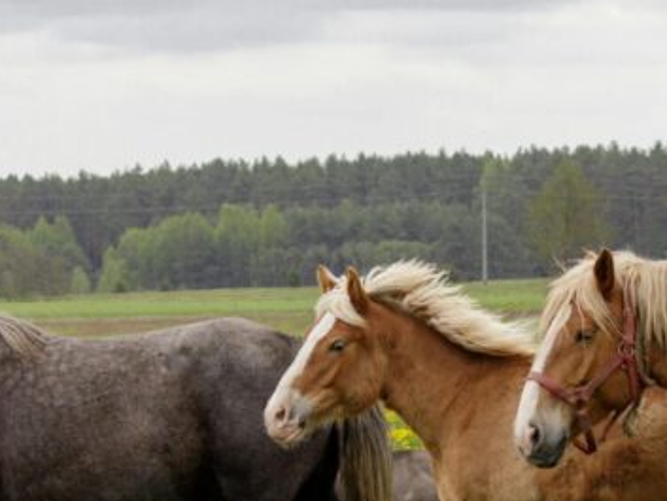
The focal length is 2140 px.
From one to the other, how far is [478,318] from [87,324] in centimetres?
5549

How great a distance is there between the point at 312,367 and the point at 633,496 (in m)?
1.53

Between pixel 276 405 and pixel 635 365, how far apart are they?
1648 millimetres

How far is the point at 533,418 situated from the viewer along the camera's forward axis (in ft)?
27.8

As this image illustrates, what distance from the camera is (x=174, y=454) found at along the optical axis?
1030 centimetres

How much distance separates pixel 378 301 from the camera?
998 cm

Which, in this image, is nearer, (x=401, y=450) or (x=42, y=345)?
(x=42, y=345)

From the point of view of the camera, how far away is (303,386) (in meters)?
9.47

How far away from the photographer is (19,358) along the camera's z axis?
414 inches

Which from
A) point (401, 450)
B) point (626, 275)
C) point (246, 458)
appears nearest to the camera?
point (626, 275)

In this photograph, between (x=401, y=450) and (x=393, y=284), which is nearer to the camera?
(x=393, y=284)

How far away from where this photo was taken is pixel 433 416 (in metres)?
9.89

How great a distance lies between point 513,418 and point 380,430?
114 cm

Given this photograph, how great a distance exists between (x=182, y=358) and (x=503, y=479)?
6.01 ft

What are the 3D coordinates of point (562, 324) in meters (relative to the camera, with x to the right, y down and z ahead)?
(0.93, 0.30, 8.68)

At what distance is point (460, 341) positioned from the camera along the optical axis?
9943mm

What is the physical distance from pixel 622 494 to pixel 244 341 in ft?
7.10

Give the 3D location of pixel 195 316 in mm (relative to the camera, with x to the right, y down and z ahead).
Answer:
(-4397, 2112, 68657)

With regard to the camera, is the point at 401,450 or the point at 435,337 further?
the point at 401,450

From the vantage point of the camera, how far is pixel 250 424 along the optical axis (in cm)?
1027

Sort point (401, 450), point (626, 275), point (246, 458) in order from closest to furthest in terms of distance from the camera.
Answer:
point (626, 275) < point (246, 458) < point (401, 450)

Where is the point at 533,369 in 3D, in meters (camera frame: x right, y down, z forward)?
(0.81, 0.48, 8.61)

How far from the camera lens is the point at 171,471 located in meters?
10.3
